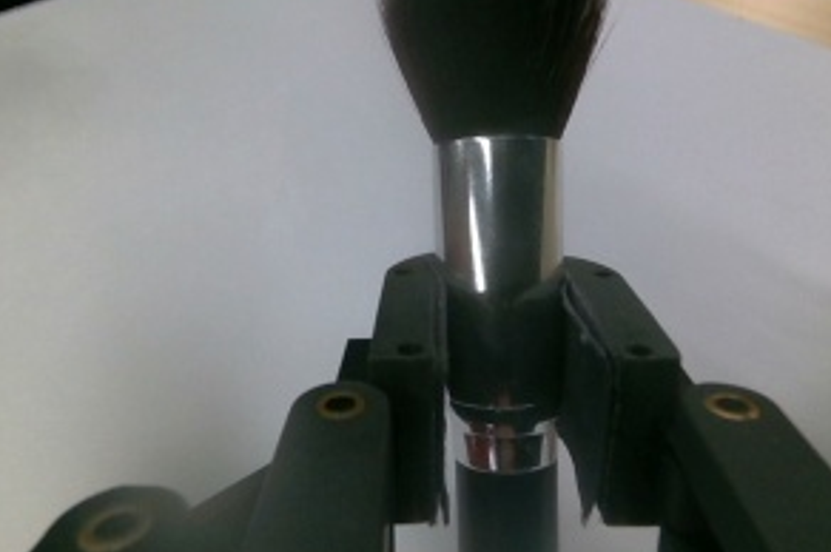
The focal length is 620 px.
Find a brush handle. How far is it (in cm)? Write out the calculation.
Position in the image: (505, 502)
Opposite edges: (460, 538), (557, 536)
Span in the image = √((557 - 460)² + (538 - 536)²) = 97 px
Physical span ≈ 1.3 cm
Depth = focal length × physical span / span in the image = 620 × 1.3 / 97 = 8.3 cm
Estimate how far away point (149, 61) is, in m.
0.366
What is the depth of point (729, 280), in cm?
21.3
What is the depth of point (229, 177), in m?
0.281
